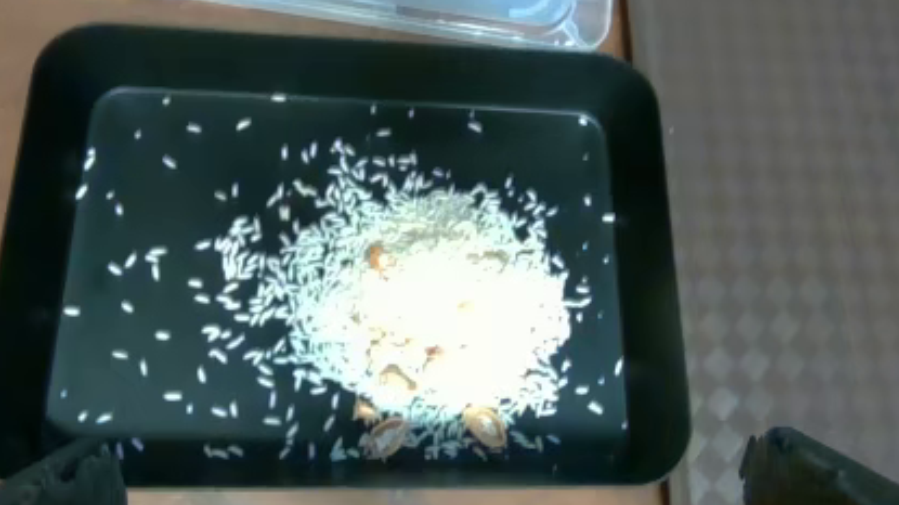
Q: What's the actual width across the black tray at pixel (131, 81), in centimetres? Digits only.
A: 19.2
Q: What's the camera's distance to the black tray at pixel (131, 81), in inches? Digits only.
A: 12.8
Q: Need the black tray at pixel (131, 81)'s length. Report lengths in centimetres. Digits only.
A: 27.6
